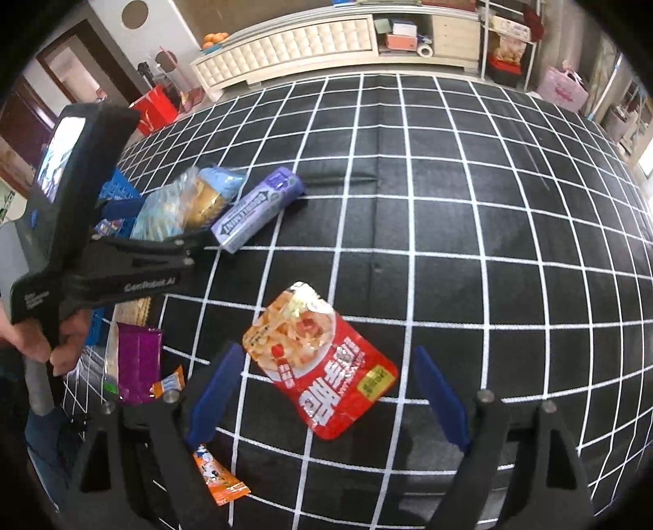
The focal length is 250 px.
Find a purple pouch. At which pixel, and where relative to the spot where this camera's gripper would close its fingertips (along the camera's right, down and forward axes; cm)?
[137, 359], offset (-17.0, 3.6, 3.5)

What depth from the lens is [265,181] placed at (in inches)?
7.46

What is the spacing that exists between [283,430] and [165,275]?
0.121 m

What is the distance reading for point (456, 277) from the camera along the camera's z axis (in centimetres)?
15.0

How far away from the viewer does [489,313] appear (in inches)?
5.35

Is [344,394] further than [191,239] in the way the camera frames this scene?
No

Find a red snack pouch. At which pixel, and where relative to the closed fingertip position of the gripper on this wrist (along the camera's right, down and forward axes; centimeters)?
(323,363), offset (-0.4, 1.6, 1.7)

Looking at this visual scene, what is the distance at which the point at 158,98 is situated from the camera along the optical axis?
3.766 ft

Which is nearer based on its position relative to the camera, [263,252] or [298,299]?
[298,299]

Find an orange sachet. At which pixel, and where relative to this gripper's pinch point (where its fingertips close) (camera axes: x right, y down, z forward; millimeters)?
[218,477], offset (-74, 97, -15)

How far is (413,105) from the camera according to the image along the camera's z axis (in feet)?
0.727

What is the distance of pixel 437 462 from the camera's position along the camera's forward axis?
0.110m

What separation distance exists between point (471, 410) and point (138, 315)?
0.263 metres

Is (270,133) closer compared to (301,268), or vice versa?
(301,268)

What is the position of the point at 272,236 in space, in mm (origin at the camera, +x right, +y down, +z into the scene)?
(-44, -32, 193)

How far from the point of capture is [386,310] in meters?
0.153

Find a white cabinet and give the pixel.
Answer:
(306, 45)

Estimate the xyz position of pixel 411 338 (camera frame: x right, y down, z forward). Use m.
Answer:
(0.051, 0.038, 0.143)

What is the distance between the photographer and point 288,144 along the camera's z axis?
233 millimetres

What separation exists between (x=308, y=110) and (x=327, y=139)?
7.5 centimetres

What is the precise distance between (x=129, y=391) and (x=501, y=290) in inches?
12.18
